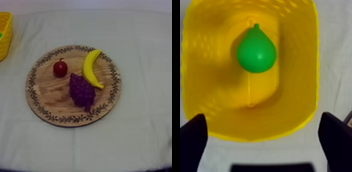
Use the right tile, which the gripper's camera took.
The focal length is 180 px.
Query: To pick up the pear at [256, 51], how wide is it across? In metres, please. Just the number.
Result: 0.064
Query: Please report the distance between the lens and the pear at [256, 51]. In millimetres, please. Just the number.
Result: 272
